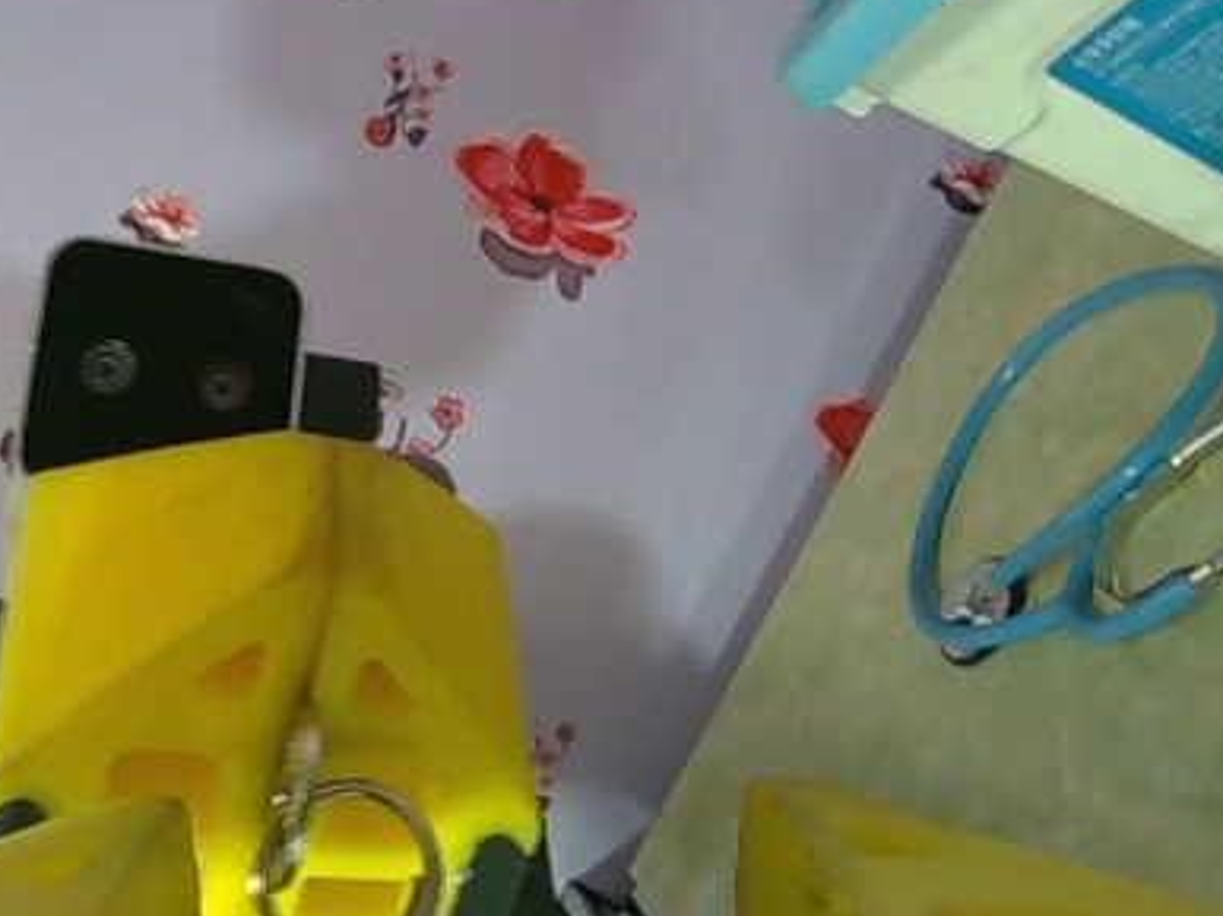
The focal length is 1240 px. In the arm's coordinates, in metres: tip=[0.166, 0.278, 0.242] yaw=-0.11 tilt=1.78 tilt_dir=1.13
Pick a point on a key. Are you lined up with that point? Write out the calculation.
Key: pixel (296, 768)
Where the gripper would land if it went straight down: (466, 846)
Error right in the image: about -0.005 m
Error up in the image: about 0.009 m
Image right, in the arm's axes = (cos(yaw), sin(yaw)) = (cos(-0.11), sin(-0.11)) = (0.994, -0.110)
Image up, in the arm's axes = (-sin(yaw), cos(yaw)) = (0.110, 0.994)
Move = error right * image right + error up * image up = -0.005 * (0.994, -0.110) + 0.009 * (0.110, 0.994) = (-0.004, 0.009) m
Goal = tip + move = (0.166, 0.278) + (-0.004, 0.009) = (0.162, 0.287) m
Length of the move = sqrt((-0.004)^2 + 0.009^2) = 0.010 m
Lined up (within 0.02 m)? 0.010 < 0.02, so yes
